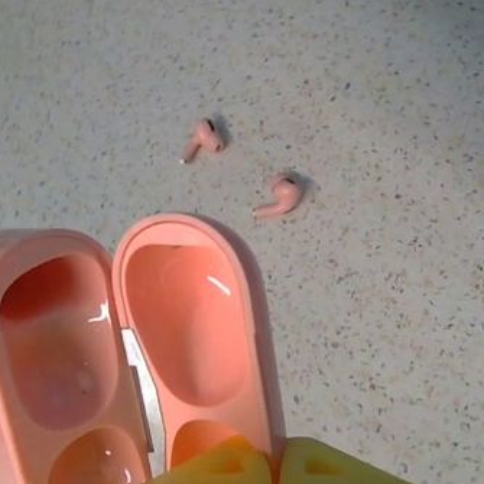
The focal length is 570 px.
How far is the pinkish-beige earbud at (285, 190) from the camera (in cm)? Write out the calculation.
Physical size: about 2.7 cm
Edge pixels: (271, 216), (294, 175)
Size in the image = sqrt((294 - 271)^2 + (216 - 175)^2) = 47 px
Depth = focal length * physical size / size in the image = 570 * 2.7 / 47 = 32.7 cm
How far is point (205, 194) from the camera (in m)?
0.352
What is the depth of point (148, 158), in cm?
37.2
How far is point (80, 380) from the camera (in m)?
0.094
